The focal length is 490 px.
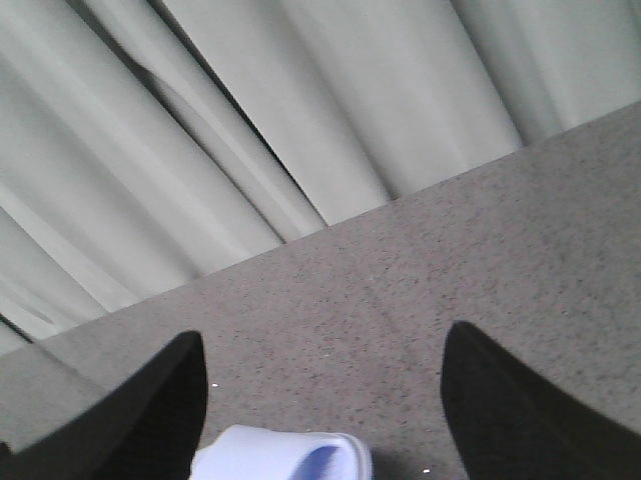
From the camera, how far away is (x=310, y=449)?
0.997 ft

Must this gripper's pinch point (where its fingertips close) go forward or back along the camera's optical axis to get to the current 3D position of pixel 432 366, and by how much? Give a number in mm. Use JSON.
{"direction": "forward", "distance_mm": 288}

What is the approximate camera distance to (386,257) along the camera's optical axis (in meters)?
0.550

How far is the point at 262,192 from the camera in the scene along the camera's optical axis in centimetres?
66.8

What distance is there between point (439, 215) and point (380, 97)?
6.13 inches

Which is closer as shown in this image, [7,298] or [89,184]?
[89,184]

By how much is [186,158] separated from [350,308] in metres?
0.302

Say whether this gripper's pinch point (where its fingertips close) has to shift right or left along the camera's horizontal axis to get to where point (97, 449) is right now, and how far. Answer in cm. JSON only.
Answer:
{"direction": "left", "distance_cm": 3.2}

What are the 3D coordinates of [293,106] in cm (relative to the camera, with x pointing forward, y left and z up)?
(57.3, 3.5, 14.4)

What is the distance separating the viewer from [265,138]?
0.603 meters

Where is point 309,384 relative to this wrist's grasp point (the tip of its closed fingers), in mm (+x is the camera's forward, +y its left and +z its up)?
(349, 14, -115)

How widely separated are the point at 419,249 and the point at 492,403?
0.448 meters

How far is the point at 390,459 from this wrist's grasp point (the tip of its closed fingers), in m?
0.285

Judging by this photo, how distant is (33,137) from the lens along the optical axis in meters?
0.662

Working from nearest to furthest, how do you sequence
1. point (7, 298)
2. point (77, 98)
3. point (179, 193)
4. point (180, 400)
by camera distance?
point (180, 400)
point (77, 98)
point (179, 193)
point (7, 298)

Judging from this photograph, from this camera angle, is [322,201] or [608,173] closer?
[608,173]

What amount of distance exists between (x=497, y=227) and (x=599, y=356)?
6.94 inches

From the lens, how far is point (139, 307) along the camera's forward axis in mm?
816

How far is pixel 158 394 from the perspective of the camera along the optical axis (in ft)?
0.280

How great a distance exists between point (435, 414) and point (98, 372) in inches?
21.51

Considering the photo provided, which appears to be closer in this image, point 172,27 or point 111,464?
point 111,464

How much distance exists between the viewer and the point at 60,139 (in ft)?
2.201

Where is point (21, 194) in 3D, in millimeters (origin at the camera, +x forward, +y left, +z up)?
(703, 430, 50)

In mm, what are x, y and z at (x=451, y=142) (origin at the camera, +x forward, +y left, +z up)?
(579, -150, 103)

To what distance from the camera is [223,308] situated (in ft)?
2.176

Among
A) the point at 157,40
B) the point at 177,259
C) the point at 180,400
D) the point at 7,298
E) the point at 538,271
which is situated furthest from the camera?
the point at 7,298

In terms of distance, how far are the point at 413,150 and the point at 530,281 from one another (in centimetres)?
25.2
